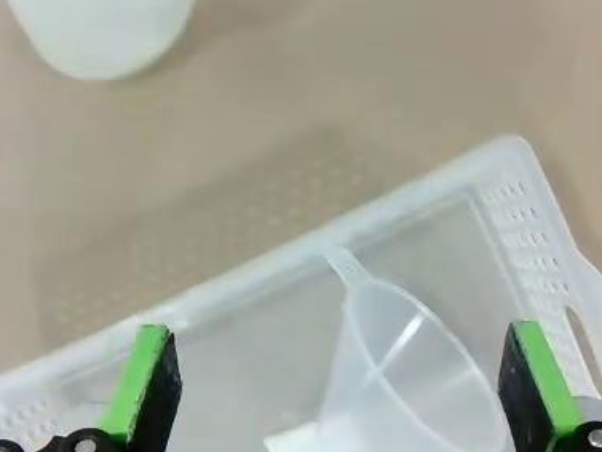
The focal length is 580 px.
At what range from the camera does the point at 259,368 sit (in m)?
0.302

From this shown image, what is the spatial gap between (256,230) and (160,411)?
0.186 m

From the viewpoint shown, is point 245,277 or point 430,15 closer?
point 245,277

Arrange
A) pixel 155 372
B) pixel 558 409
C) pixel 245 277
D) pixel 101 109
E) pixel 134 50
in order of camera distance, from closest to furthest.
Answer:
pixel 558 409 → pixel 155 372 → pixel 245 277 → pixel 134 50 → pixel 101 109

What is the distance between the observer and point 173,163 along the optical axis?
0.308 m

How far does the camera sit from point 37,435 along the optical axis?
282mm

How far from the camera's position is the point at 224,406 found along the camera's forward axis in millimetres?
303

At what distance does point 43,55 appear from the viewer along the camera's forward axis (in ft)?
0.970

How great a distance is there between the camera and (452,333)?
295 millimetres

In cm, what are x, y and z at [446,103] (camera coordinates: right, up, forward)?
(7.8, 6.5, 29.7)

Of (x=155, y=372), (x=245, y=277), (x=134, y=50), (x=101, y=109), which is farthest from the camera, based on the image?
(x=101, y=109)

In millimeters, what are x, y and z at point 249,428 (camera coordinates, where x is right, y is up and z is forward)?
(-28, -111, 302)

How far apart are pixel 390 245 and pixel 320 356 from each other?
0.228ft

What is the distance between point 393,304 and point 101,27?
8.05 inches

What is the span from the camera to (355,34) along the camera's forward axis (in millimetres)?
302

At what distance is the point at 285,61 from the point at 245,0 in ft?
0.144

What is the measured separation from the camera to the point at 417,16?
0.299m

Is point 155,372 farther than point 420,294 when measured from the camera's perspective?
No

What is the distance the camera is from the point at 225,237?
12.01 inches

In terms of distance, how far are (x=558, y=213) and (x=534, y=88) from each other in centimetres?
10.5

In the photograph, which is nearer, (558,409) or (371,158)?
(558,409)

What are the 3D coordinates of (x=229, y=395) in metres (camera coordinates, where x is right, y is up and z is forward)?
(-0.039, -0.092, 0.303)

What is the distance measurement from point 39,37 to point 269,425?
0.782 ft
